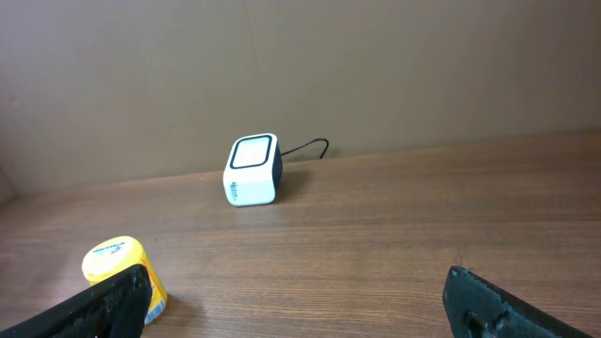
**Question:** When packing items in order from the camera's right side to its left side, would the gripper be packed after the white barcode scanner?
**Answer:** no

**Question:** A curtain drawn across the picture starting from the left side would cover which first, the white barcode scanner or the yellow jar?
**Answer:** the yellow jar

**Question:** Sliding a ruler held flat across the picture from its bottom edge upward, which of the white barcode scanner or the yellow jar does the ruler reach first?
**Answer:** the yellow jar

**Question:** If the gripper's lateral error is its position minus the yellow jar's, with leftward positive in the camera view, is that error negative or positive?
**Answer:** negative

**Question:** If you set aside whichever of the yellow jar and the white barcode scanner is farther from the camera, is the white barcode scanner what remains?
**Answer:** no

